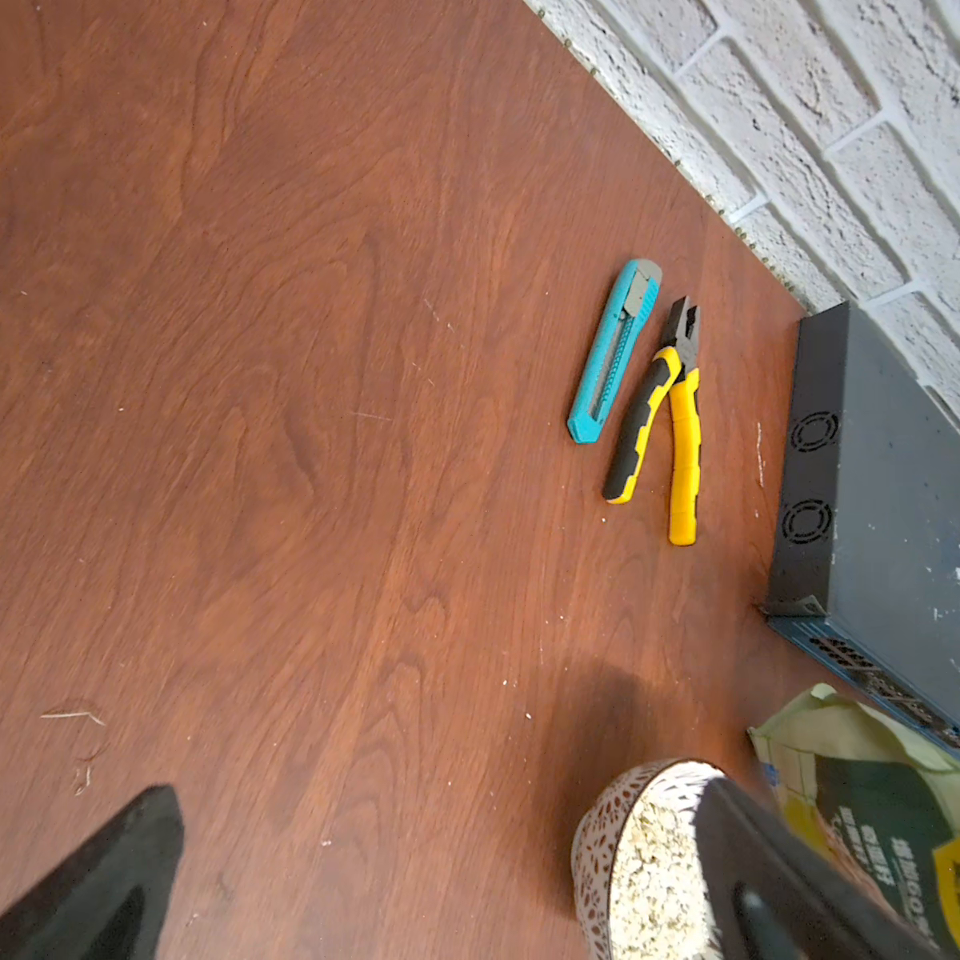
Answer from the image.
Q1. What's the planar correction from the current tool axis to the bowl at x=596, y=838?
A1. 7.1 centimeters right, 15.8 centimeters down

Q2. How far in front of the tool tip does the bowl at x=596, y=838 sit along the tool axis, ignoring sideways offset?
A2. 9.3 centimeters

